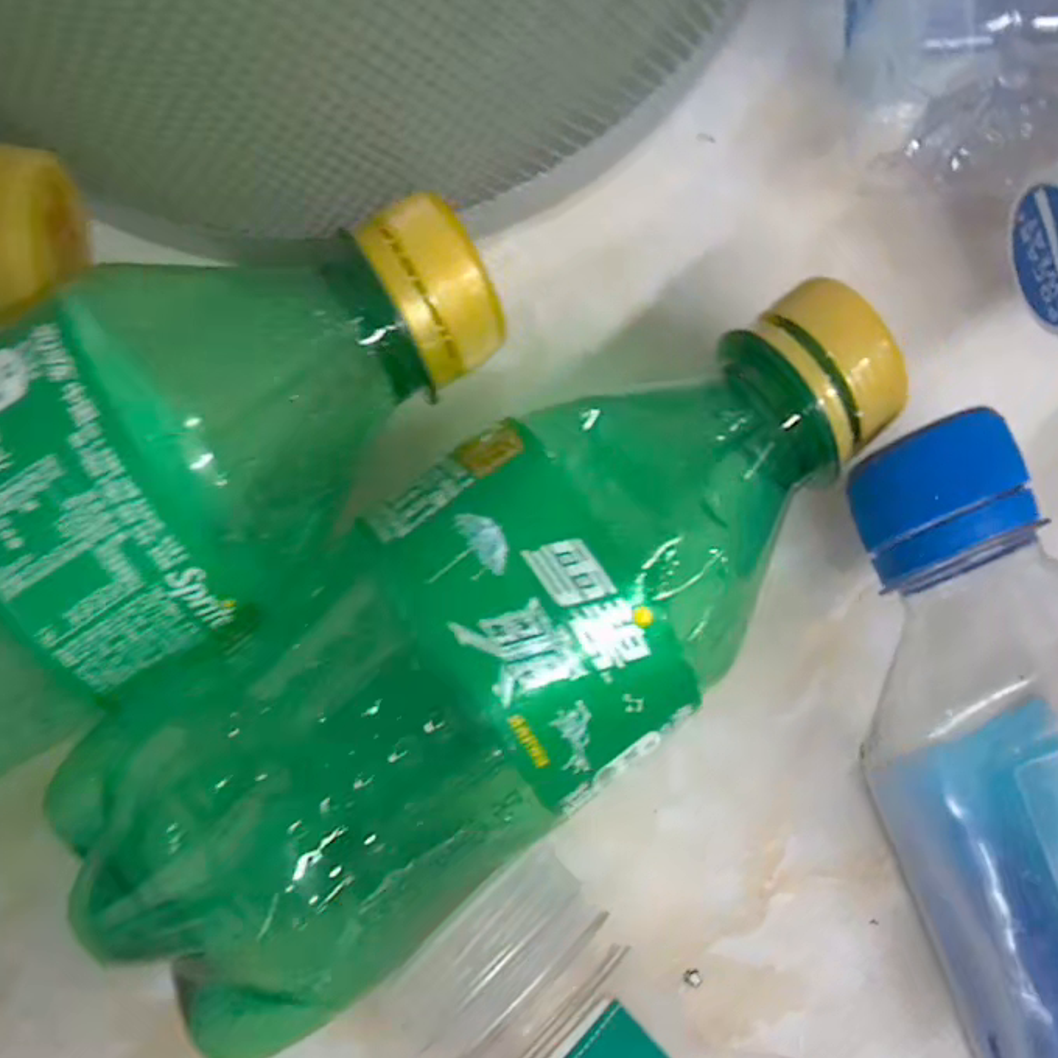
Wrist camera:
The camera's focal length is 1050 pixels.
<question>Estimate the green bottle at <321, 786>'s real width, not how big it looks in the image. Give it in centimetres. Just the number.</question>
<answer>5.4</answer>
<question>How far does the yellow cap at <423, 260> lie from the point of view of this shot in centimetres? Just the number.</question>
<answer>17.7</answer>
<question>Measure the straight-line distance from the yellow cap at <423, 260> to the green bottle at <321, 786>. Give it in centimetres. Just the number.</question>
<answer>8.5</answer>
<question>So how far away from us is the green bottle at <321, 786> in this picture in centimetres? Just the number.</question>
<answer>15.8</answer>
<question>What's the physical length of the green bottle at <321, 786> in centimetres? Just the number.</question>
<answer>16.0</answer>
